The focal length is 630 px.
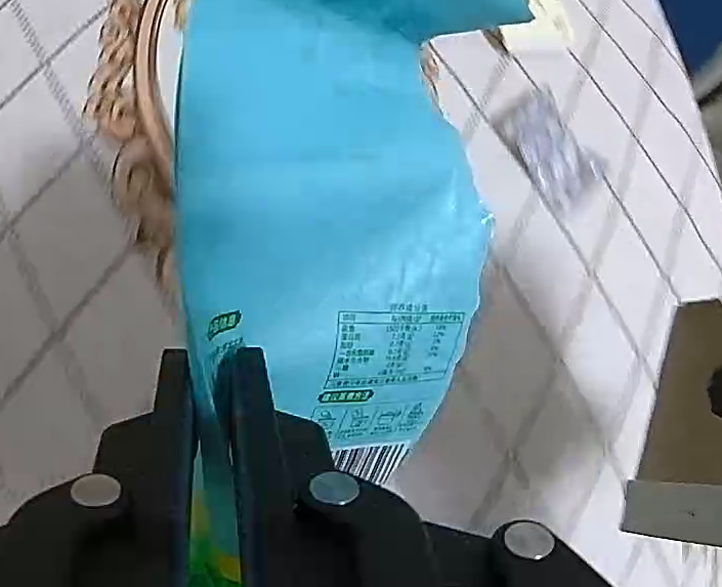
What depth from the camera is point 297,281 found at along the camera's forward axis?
124 mm

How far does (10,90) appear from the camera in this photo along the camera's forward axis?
0.324 metres

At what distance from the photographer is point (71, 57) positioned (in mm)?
341

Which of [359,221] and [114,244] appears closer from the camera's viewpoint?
[359,221]

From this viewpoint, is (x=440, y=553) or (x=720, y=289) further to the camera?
(x=720, y=289)

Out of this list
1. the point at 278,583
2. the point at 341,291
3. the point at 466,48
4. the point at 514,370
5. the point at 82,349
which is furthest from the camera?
the point at 466,48

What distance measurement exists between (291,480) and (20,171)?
1.009ft

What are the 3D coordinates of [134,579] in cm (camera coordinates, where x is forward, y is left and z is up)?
(6.6, 2.5, -3.5)

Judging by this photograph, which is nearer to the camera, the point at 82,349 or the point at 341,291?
the point at 341,291

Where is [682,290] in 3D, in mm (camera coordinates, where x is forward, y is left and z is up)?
(432, -246, -6)

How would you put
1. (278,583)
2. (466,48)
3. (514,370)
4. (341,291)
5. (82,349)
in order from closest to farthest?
(278,583)
(341,291)
(82,349)
(514,370)
(466,48)

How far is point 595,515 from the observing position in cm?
36.4

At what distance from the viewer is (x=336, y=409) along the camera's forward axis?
0.141 m

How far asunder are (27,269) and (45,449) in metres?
0.098

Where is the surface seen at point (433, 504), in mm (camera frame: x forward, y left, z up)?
(336, -44, -117)

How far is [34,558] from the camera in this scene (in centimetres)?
6.0

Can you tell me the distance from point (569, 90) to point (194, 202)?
41.3cm

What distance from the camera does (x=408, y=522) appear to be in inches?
3.01

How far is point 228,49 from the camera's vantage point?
0.398ft

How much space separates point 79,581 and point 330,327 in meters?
0.076

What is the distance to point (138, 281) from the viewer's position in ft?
1.049
